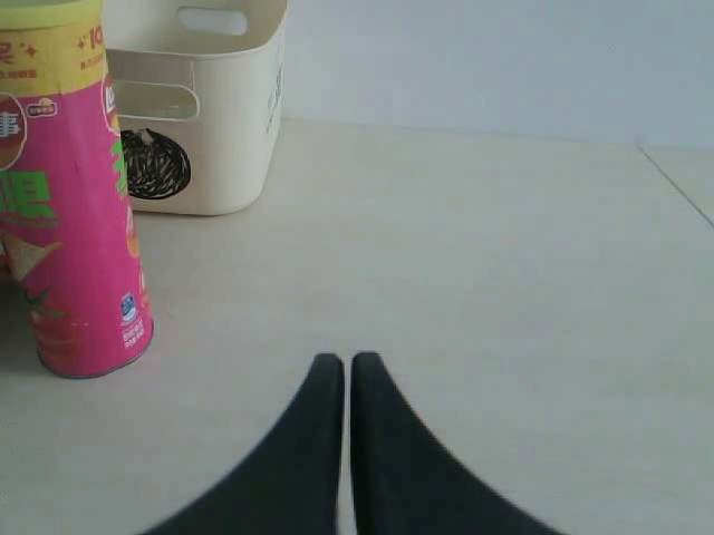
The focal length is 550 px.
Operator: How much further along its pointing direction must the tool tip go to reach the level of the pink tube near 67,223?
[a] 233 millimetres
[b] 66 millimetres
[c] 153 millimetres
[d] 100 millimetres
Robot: [c]
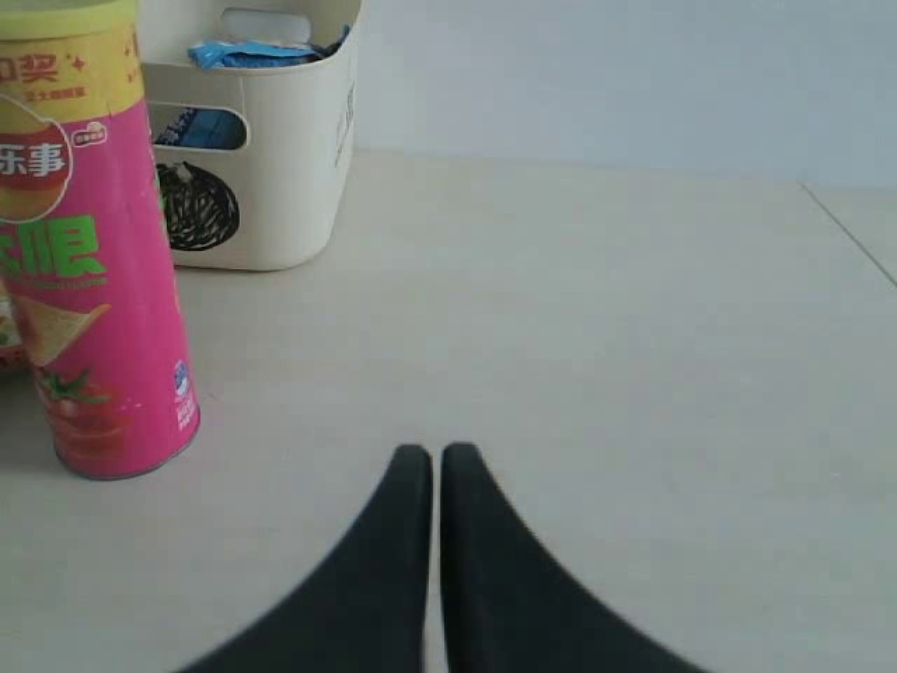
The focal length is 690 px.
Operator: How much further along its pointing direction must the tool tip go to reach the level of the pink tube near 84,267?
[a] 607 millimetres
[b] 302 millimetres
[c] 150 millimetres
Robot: [c]
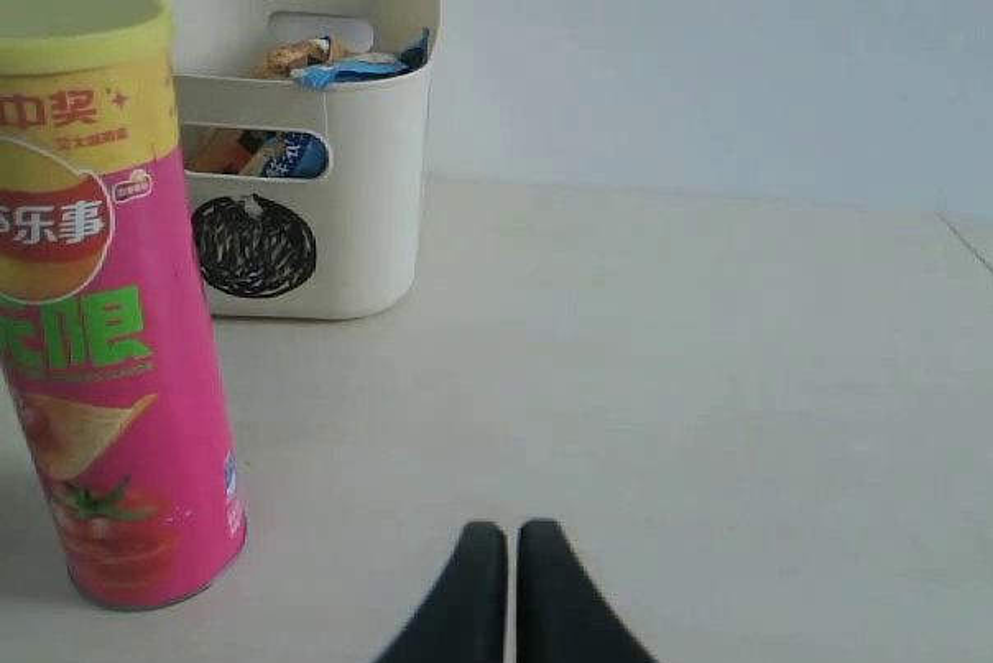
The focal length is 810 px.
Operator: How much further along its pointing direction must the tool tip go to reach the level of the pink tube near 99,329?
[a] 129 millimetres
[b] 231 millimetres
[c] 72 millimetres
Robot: [a]
